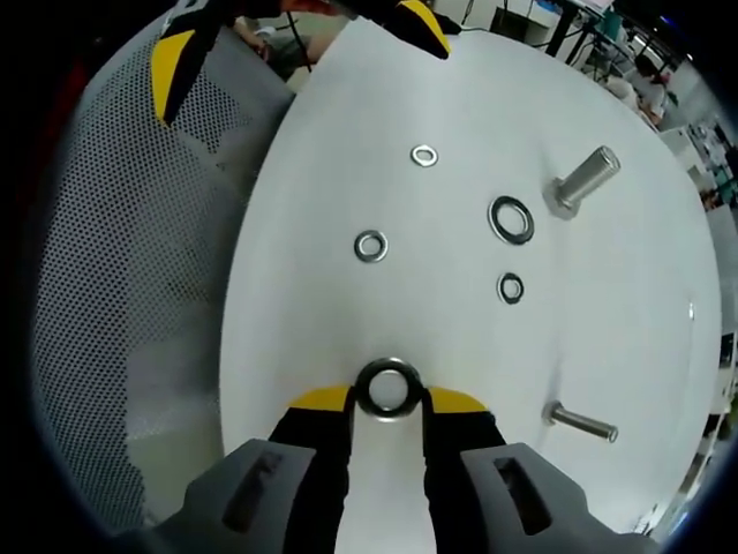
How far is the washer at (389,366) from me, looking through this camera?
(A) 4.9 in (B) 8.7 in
(A) 4.9 in
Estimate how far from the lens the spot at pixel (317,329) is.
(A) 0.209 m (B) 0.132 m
(B) 0.132 m
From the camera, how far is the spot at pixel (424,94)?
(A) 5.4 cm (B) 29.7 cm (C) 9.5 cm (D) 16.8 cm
(D) 16.8 cm
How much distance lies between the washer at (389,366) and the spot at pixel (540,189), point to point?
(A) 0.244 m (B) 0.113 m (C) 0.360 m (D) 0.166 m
(D) 0.166 m
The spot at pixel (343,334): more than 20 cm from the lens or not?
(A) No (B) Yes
(A) No
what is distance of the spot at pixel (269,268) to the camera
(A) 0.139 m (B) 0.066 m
(A) 0.139 m
